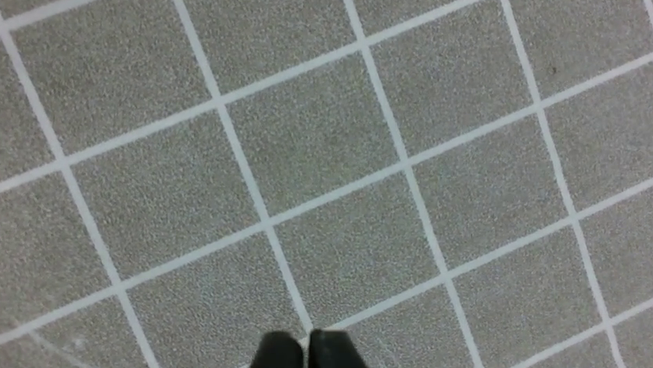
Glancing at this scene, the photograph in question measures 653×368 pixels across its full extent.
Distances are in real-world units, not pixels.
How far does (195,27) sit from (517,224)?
123 millimetres

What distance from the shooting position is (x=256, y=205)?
218 millimetres

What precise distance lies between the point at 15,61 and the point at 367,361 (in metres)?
0.14

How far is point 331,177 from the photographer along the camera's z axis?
0.22 metres

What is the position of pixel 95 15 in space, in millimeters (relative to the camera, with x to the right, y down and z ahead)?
(-67, -49, 202)

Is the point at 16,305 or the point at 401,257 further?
the point at 401,257

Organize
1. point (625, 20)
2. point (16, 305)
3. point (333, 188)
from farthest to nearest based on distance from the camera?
point (625, 20)
point (333, 188)
point (16, 305)

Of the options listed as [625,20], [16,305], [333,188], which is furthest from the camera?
[625,20]

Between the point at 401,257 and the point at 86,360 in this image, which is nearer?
the point at 86,360

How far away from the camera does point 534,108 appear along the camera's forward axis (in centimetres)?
24.0

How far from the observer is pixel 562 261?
247 millimetres

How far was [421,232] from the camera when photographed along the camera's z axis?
233 millimetres

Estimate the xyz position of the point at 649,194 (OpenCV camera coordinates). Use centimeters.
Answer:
(11.3, 0.4, 25.4)

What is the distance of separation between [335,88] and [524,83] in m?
0.07

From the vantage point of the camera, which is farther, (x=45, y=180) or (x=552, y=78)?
(x=552, y=78)

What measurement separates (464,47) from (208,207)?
0.10 metres

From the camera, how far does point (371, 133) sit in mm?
226

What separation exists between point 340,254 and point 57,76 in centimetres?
10.1

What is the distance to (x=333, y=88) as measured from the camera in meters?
0.22

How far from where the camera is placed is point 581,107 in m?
0.24

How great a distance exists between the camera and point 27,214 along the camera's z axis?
200 millimetres

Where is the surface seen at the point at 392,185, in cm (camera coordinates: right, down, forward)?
(2.1, 0.1, 22.9)

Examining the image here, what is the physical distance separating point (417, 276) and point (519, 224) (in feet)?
0.13
